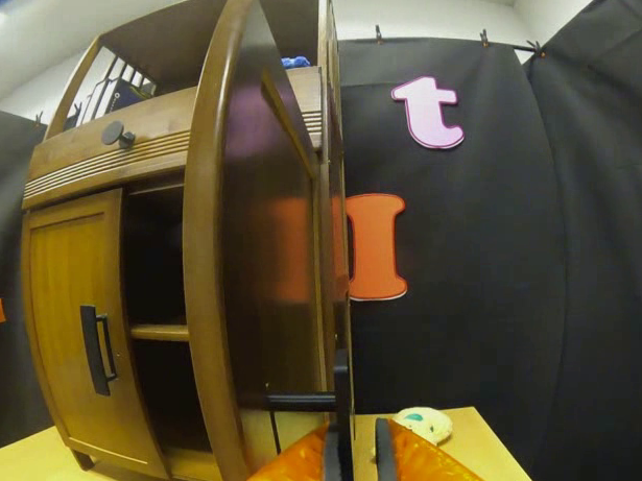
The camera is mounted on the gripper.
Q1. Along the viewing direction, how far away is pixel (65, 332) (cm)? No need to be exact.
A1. 41 centimeters

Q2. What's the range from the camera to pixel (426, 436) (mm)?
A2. 564 millimeters

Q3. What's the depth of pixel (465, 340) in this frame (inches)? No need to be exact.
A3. 33 inches

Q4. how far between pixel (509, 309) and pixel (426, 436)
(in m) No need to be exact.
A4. 0.48 meters

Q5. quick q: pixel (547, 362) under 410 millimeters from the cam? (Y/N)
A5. N

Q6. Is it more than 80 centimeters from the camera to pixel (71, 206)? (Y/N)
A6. N

